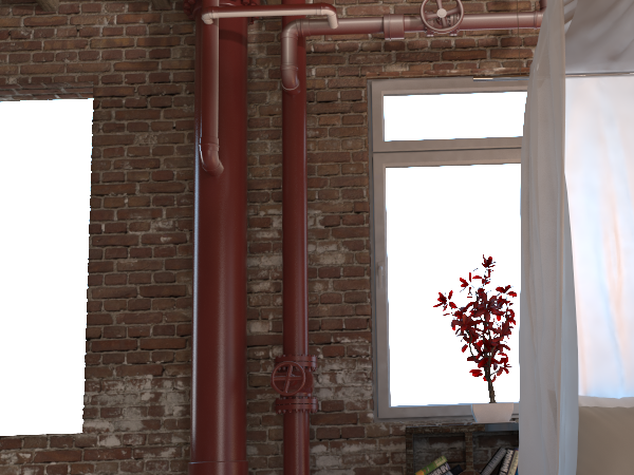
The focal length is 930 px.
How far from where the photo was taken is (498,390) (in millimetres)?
4540

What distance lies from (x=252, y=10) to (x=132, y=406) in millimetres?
1979

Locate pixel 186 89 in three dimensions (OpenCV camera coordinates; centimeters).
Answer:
(-67, -76, 501)

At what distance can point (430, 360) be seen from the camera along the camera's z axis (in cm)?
462

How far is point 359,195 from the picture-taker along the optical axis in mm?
4767

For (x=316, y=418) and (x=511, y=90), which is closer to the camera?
(x=316, y=418)

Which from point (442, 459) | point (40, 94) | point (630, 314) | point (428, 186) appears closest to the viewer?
point (630, 314)

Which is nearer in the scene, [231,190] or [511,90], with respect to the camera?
[231,190]

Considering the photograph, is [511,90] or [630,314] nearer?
[630,314]

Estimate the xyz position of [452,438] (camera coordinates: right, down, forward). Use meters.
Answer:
(0.66, 0.97, 4.42)

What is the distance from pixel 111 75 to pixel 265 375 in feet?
5.83

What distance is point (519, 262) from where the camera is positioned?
468cm

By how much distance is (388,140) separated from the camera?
4905mm

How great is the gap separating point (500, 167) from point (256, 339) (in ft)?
5.02

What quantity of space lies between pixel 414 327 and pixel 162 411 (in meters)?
1.30

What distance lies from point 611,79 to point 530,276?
87 cm

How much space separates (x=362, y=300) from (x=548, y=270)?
1.83 metres

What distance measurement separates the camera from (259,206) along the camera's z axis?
4821 mm

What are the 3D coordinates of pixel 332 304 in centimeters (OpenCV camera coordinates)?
(8, 33, 466)

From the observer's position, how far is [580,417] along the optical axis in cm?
296

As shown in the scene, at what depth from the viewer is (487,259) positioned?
4450 mm

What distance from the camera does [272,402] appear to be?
180 inches

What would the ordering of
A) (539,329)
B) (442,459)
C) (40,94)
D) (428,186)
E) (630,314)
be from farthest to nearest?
(40,94), (428,186), (442,459), (630,314), (539,329)
